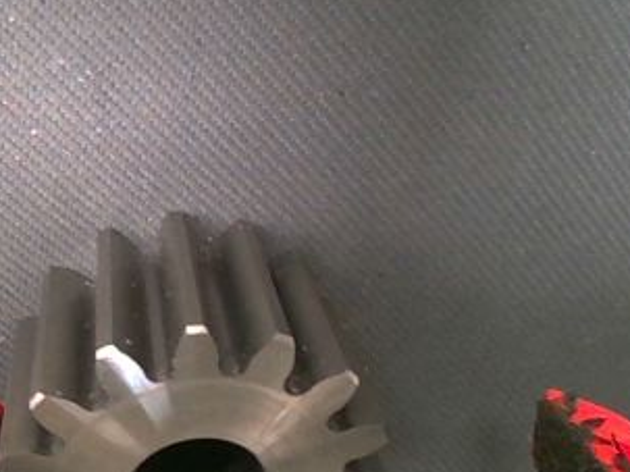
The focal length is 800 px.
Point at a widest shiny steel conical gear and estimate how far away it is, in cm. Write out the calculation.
Pixel: (150, 448)
Opposite edges: (2, 430), (373, 403)
Size in the image = sqrt((373 - 2)^2 + (430 - 403)^2) = 372 px
True size: about 3.8 cm
Distance = focal length * true size / size in the image = 800 * 3.8 / 372 = 8.2 cm
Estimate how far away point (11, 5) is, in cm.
8.5
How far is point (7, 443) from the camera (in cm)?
7.9
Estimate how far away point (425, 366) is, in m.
0.11
